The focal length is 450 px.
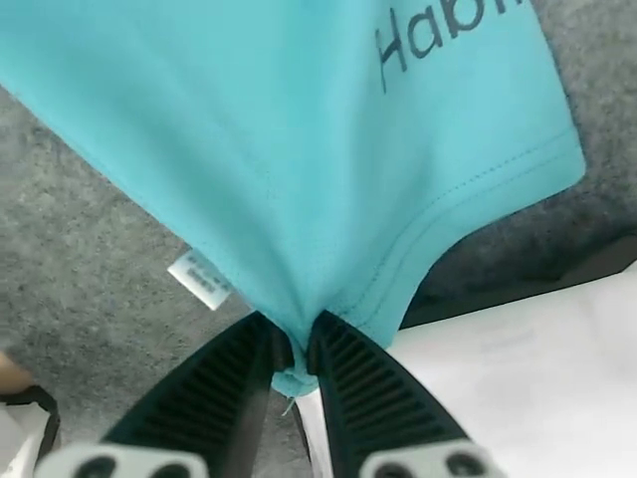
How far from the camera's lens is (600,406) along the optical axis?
0.544ft

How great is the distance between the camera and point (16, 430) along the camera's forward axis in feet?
0.673

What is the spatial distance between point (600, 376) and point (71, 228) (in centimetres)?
21.0

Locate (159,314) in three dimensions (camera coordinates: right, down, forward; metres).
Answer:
(-0.075, 0.033, 0.199)

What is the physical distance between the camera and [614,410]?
16.6 centimetres

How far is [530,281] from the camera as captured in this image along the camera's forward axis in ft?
0.607

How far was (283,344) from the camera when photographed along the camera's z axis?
0.399 feet

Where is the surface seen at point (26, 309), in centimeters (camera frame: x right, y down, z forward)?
(-13.1, 3.0, 19.5)

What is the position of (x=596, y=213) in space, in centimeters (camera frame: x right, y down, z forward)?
(11.2, -1.1, 18.8)

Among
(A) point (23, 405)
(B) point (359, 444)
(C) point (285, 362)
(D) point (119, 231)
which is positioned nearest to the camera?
(B) point (359, 444)

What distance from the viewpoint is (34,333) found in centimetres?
20.0

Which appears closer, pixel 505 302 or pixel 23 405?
pixel 505 302

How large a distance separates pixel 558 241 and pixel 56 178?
8.07 inches

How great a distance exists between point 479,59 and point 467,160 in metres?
0.033

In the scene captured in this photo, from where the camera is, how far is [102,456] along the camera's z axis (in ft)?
0.232

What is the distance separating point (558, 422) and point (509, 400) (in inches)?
0.86

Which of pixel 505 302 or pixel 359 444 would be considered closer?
pixel 359 444

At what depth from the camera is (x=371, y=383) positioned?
98 mm

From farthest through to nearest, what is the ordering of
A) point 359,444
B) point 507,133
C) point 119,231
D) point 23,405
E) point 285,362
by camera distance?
point 23,405 → point 119,231 → point 507,133 → point 285,362 → point 359,444

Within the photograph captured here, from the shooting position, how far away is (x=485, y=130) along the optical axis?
0.158 m

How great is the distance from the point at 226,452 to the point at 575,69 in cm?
17.0

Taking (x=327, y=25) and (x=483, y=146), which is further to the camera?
(x=483, y=146)
